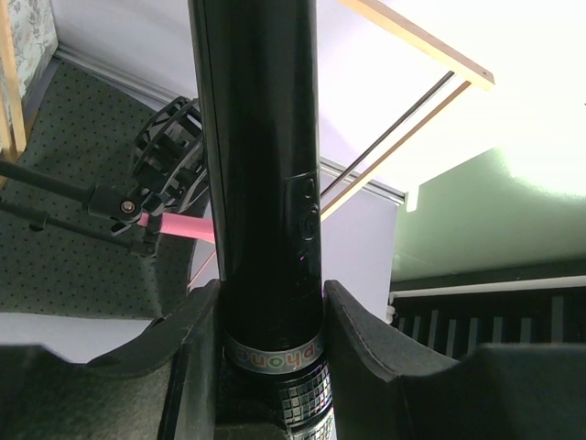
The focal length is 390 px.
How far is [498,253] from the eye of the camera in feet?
5.579

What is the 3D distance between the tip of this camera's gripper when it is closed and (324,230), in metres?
0.918

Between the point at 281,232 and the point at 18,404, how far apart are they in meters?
0.079

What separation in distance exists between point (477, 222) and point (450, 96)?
111.0 cm

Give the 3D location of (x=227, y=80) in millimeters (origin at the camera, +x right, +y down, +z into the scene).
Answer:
(-17, -36, 100)

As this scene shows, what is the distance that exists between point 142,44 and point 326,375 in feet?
2.747

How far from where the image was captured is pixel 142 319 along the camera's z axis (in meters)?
0.092

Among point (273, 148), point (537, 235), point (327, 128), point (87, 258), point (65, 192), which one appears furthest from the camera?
point (537, 235)

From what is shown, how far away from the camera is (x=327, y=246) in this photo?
105.7 cm

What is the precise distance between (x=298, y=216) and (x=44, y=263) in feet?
2.496

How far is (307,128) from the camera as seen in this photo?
0.355 feet

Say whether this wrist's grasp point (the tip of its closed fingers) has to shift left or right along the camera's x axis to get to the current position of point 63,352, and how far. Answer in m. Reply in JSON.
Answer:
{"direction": "left", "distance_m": 0.035}

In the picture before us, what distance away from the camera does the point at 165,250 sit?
31.79 inches

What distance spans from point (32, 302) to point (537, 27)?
966mm

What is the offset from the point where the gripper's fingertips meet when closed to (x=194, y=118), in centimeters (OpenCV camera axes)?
(-6.9, -9.8, 15.2)

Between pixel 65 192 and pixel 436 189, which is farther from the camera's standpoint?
pixel 436 189

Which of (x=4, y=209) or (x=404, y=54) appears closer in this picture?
(x=4, y=209)

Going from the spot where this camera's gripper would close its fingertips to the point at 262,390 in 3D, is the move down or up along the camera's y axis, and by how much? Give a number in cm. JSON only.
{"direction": "down", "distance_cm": 3.4}

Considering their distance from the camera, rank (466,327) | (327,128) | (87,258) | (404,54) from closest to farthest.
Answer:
(404,54) < (87,258) < (327,128) < (466,327)

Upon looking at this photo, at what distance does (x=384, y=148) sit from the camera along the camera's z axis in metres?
0.761

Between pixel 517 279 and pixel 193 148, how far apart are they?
1.896 meters

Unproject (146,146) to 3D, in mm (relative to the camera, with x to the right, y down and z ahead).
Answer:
(-109, -55, 288)

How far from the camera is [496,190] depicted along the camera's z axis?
4.134ft

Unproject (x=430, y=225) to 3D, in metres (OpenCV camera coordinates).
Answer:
(0.565, 0.025, 1.628)

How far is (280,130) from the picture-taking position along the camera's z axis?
10.4 centimetres

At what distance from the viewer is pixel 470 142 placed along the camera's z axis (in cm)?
90.2
